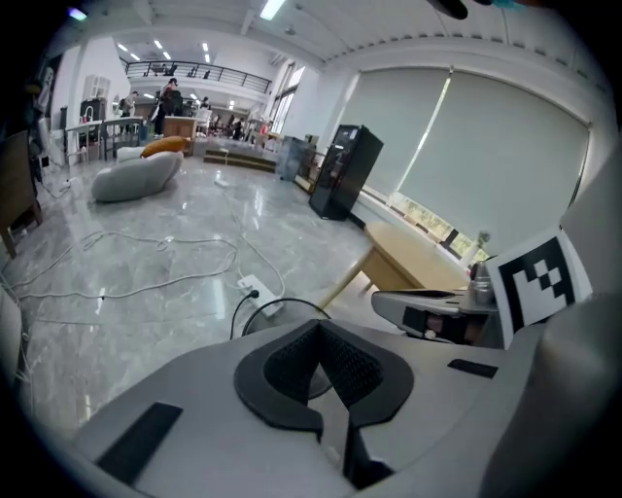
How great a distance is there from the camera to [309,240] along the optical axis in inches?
46.34

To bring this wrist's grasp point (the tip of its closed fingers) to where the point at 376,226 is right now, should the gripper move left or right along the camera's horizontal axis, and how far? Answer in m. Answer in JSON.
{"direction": "right", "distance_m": 0.229}

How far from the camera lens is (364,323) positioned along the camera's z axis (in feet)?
2.302

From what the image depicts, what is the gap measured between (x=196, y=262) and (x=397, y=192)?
206.0 cm

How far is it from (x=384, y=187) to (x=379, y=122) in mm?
1048

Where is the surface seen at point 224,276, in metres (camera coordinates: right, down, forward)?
(-0.428, 0.135, 0.624)

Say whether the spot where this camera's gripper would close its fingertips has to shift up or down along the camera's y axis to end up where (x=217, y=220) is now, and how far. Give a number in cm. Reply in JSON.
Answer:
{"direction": "up", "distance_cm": 25.4}

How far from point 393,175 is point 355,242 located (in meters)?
1.076

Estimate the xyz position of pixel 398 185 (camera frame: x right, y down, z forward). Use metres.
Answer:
(1.036, -0.786, 1.611)

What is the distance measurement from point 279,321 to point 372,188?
2.029 meters

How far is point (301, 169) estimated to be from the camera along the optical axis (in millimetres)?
2624

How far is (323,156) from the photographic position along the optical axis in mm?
2409

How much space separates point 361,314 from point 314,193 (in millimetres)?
1484

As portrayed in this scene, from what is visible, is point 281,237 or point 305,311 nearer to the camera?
point 305,311

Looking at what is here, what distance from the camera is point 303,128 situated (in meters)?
2.883

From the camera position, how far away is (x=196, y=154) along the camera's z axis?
2.239 m

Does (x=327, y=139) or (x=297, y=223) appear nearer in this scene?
(x=297, y=223)

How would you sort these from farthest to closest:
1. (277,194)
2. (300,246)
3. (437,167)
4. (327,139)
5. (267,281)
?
(327,139) > (277,194) > (437,167) > (300,246) > (267,281)

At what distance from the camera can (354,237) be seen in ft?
5.153

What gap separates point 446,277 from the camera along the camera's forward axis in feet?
1.325

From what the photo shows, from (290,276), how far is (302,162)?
249.7 cm

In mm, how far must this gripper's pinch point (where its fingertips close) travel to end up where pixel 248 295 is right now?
550

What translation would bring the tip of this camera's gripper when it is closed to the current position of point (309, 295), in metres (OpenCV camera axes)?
(-0.040, 0.189, 0.625)

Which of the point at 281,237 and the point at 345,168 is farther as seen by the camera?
the point at 345,168

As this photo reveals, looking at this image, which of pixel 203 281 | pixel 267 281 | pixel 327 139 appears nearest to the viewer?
pixel 203 281

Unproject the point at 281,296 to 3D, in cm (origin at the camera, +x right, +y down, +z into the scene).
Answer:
(-15.9, 22.2, 65.3)

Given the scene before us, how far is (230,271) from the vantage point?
659 millimetres
